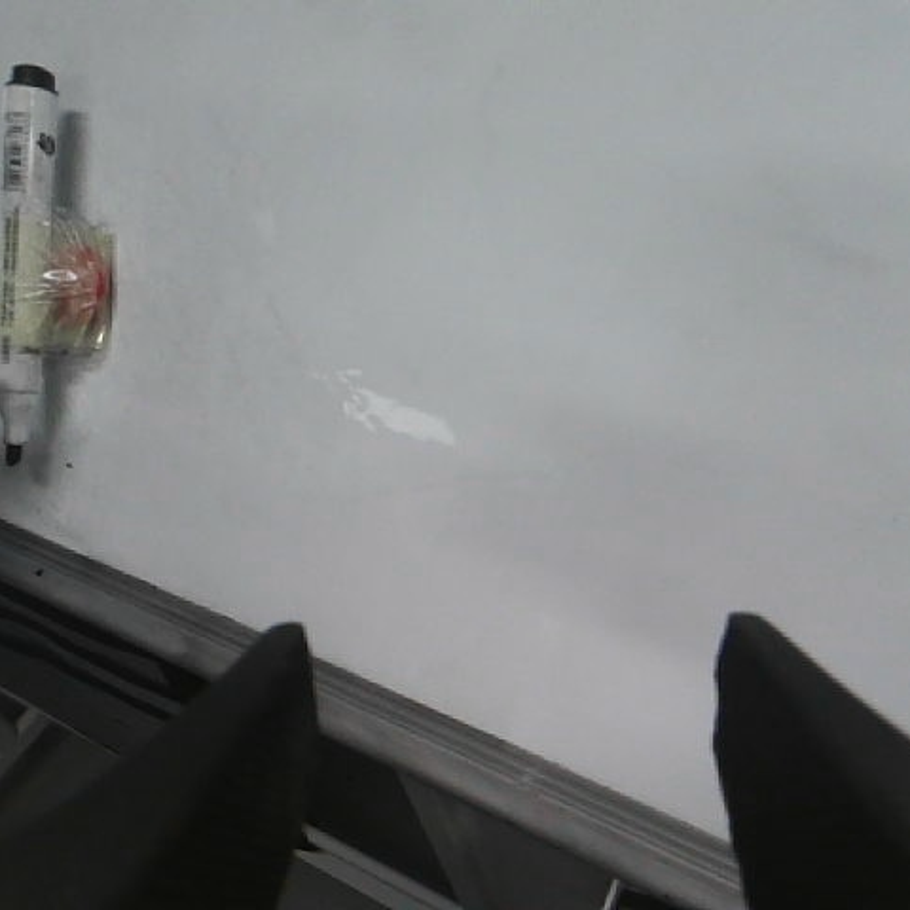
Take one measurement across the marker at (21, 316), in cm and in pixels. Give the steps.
Actual span ≈ 13.9 cm
Edges: (16, 463), (32, 66)
Span in pixels = √((32 - 16)² + (463 - 66)²) = 397 px
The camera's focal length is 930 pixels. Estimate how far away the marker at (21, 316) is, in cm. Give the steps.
Distance = focal length × actual span / span in pixels = 930 × 13.9 / 397 = 32.6 cm
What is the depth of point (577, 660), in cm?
25.6
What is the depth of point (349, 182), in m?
0.279
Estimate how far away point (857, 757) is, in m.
0.081
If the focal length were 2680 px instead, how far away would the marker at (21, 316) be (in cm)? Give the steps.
Distance = focal length × actual span / span in pixels = 2680 × 13.9 / 397 = 93.8 cm
